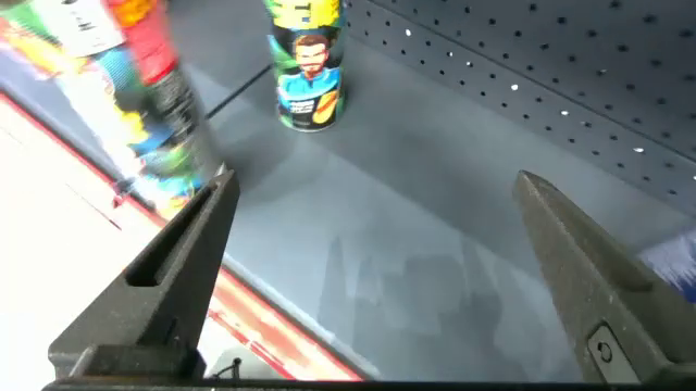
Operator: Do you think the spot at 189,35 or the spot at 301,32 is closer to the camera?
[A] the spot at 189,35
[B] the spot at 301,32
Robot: B
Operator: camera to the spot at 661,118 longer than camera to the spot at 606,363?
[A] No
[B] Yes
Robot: B
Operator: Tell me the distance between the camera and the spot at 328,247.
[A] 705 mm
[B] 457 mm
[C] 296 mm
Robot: C
